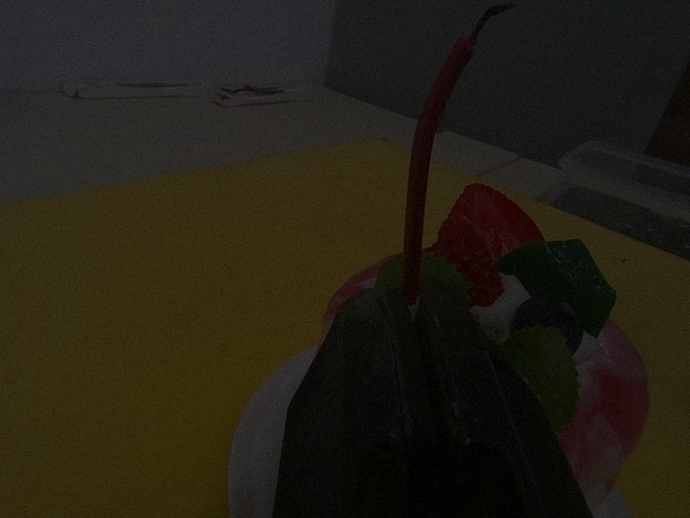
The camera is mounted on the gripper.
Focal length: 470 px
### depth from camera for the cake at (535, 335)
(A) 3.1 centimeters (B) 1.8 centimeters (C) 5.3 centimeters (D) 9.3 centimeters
D

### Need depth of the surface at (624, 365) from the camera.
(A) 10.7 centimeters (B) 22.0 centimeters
A

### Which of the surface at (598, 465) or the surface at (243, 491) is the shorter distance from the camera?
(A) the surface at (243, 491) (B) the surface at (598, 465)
B

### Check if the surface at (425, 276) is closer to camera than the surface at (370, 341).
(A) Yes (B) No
B

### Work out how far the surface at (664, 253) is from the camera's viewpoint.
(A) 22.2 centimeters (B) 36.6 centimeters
B

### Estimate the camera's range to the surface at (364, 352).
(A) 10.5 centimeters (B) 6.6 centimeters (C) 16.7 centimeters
B

